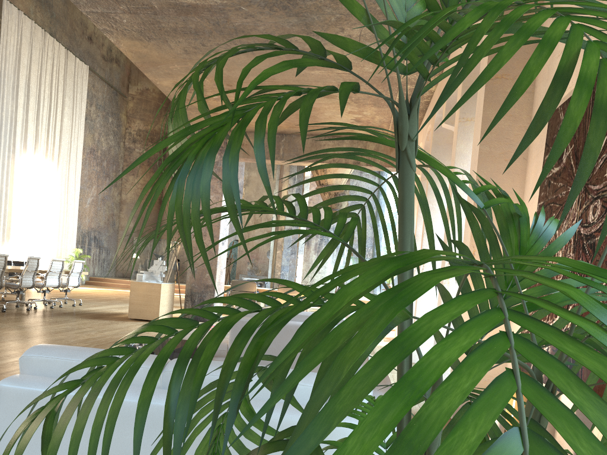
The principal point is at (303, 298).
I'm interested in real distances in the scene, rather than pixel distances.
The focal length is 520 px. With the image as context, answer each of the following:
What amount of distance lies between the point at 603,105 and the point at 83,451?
1.74 m

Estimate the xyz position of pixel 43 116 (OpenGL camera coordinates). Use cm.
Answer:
(-899, 628, -1802)

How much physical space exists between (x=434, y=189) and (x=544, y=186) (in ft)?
9.41

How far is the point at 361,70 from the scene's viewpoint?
6896 millimetres

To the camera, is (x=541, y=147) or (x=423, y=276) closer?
(x=423, y=276)

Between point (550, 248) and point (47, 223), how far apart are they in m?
20.7

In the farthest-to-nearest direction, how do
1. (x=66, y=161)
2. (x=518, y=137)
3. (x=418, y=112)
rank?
(x=66, y=161) > (x=518, y=137) > (x=418, y=112)

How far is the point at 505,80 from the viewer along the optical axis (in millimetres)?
4123

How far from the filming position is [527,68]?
0.37 metres

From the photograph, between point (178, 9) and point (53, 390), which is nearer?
point (53, 390)

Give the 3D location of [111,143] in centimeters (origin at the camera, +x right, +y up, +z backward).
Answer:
(-861, 693, -2331)

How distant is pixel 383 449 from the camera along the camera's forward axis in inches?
63.0

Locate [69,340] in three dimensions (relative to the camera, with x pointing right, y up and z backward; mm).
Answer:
(-2988, -543, -6656)

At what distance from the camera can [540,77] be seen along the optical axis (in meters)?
3.99

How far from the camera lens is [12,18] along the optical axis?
52.6ft

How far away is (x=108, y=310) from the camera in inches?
445

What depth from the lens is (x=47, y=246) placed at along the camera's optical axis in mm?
18937

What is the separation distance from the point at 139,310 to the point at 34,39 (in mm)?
12926

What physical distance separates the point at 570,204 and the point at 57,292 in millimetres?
16785

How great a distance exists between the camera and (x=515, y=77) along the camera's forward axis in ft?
13.5

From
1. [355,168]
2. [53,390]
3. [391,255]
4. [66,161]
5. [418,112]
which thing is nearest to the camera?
[391,255]

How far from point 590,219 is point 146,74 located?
689 cm

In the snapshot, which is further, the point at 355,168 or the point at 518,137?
the point at 518,137
